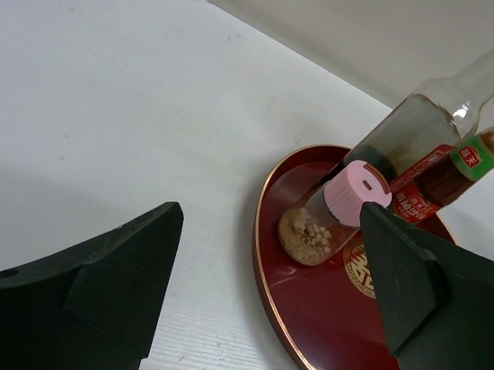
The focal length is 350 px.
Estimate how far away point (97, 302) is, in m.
0.083
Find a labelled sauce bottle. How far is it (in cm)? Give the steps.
Location: (437, 116)
Edges: (417, 88), (464, 138)
Size in the image = √((464 - 417)² + (138 - 88)²) = 69 px
True size ≈ 6.0 cm
Depth = focal length · true size / size in the image = 350 · 6.0 / 69 = 30.4 cm
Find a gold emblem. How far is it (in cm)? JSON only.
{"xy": [354, 251], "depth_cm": 38.7}
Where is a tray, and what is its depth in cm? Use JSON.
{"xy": [321, 312], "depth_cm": 32.3}
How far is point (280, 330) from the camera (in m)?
0.277
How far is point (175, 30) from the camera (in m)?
0.455
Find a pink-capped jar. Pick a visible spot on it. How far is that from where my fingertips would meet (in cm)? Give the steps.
Where the fingertips would meet: at (269, 210), depth ≈ 14.9 cm
Pink-capped jar: at (314, 229), depth ≈ 31.2 cm
Forward = object depth - fingertip depth = 31.2 - 14.9 = 16.3 cm
Right of the fingertips ≈ 3.5 cm
Down from the fingertips ≈ 3.5 cm
Distance = √(forward² + right² + down²) = √(16.3² + 3.5² + 3.5²) = 17.0 cm
